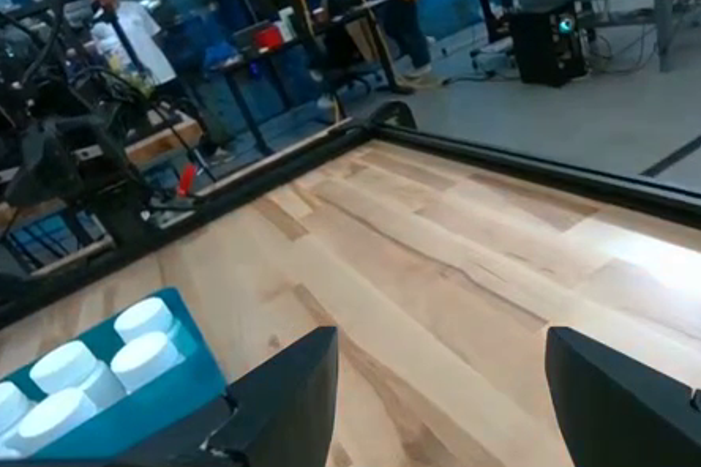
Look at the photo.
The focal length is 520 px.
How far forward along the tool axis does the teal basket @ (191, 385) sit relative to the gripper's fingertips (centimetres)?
around 15.8 cm
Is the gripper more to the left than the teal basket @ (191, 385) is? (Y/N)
N
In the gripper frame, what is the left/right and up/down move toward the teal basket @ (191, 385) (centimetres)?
left 13.4 cm, then down 11.3 cm
